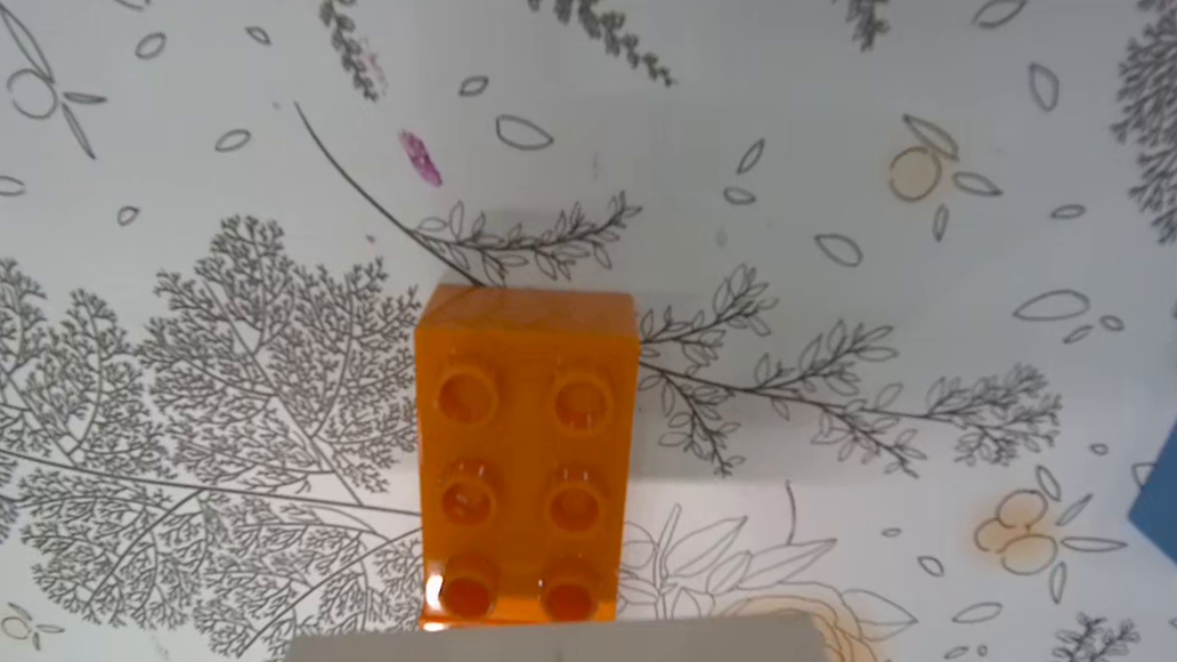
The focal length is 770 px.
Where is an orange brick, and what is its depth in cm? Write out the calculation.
Pixel: (527, 361)
Edges: (420, 454), (628, 454)
Apparent span = 628 - 420 = 208 px
Physical span: about 3.0 cm
Distance = focal length * physical span / apparent span = 770 * 3.0 / 208 = 11.1 cm
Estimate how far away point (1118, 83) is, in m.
0.11
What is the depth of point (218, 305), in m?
0.12
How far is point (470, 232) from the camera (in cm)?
11.9
